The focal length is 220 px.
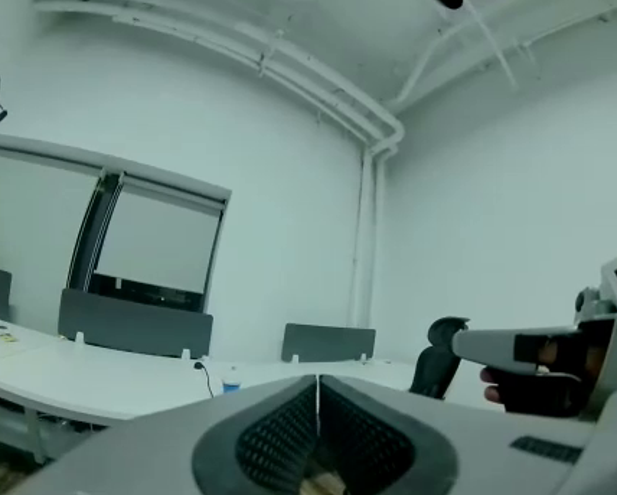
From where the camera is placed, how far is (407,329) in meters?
1.543

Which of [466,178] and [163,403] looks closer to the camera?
[163,403]

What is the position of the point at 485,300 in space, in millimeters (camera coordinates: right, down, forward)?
(1162, 330, 1155)

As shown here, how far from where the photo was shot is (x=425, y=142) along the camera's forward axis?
1849 millimetres

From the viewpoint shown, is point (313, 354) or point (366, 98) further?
point (366, 98)

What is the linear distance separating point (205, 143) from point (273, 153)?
1.576 feet

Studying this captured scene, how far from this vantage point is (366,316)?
1.711m

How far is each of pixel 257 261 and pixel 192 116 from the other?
1081 millimetres

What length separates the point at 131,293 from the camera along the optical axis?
1.078 meters

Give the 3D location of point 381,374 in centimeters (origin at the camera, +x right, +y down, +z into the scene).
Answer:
(44.4, 77.4, 115.5)

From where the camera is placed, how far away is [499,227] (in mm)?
1185

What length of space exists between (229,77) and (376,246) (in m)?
1.866

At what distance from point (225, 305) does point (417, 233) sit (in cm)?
155.6

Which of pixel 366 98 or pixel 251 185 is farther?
pixel 366 98

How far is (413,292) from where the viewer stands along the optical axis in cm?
159.4

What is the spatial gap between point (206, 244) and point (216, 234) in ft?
0.318

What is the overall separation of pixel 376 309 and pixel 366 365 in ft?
1.697

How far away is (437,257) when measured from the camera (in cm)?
151.0

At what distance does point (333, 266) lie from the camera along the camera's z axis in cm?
166.8

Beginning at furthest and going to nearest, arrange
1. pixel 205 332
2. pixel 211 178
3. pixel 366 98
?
pixel 366 98, pixel 211 178, pixel 205 332

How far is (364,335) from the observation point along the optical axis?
5.027 ft

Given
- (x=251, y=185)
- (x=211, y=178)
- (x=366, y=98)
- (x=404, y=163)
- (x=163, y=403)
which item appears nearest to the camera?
(x=163, y=403)

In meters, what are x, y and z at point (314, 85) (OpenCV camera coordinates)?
(0.039, -1.266, 1.517)
